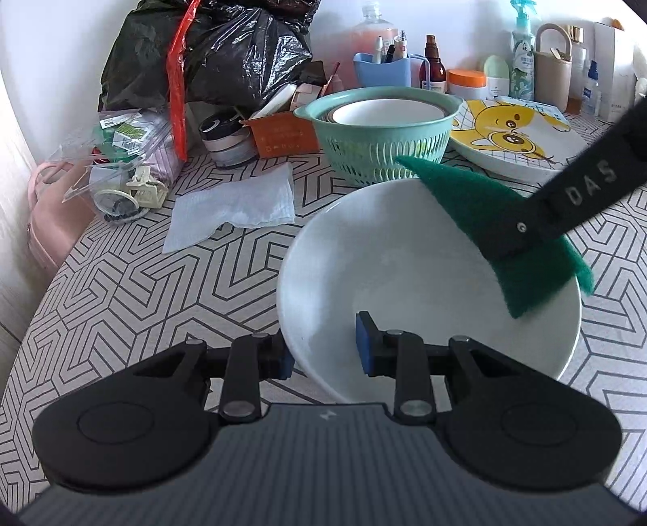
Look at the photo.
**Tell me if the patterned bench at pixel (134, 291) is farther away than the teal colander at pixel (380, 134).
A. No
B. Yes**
B

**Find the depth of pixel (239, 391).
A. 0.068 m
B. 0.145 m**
A

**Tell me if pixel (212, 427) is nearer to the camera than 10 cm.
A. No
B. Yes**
B

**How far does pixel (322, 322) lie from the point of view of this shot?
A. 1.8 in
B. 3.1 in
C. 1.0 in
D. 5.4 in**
D

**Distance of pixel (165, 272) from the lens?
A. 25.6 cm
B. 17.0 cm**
A

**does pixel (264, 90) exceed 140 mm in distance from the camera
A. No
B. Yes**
B

